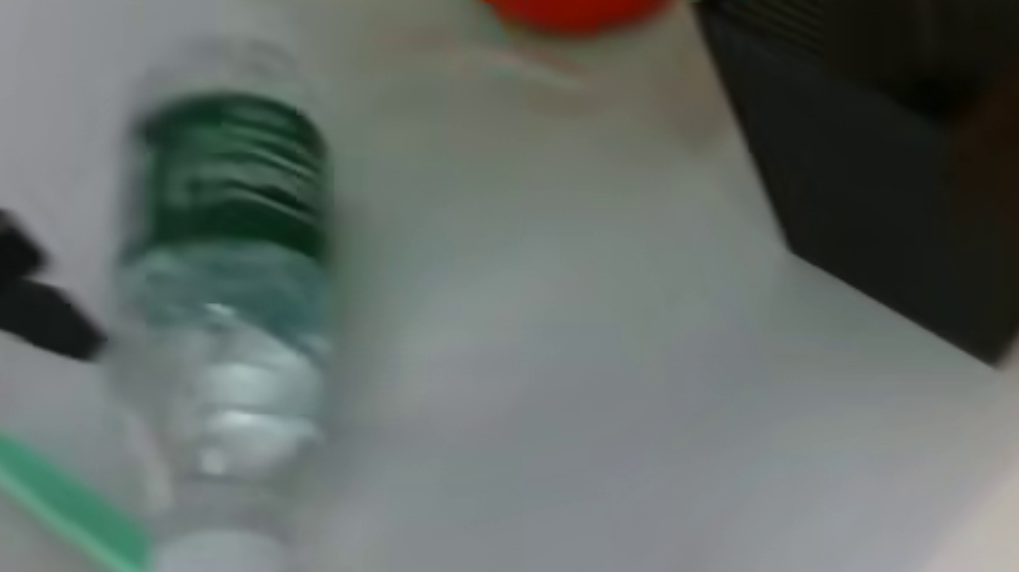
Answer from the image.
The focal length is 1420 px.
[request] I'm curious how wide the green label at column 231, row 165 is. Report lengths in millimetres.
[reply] 53 millimetres
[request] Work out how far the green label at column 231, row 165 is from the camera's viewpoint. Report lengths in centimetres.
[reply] 40.5 centimetres
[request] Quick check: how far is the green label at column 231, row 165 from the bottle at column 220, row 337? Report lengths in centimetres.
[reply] 5.3 centimetres
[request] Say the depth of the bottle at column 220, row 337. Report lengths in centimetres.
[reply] 38.3 centimetres
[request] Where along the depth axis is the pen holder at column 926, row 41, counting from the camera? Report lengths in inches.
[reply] 15.5 inches
